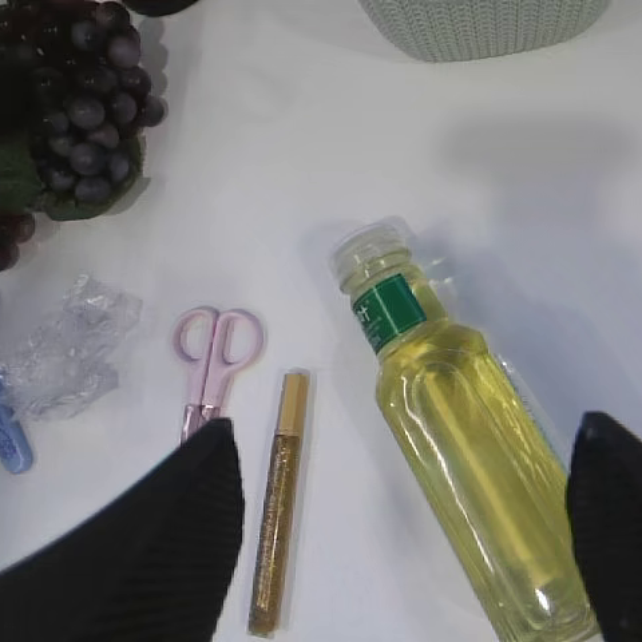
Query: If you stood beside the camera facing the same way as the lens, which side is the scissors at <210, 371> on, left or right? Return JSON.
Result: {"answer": "left"}
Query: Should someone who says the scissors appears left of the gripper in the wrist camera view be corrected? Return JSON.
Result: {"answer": "no"}
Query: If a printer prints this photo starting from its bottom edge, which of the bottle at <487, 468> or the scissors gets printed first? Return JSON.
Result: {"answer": "the bottle"}
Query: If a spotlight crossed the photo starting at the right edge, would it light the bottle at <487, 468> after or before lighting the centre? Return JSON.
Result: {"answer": "before"}
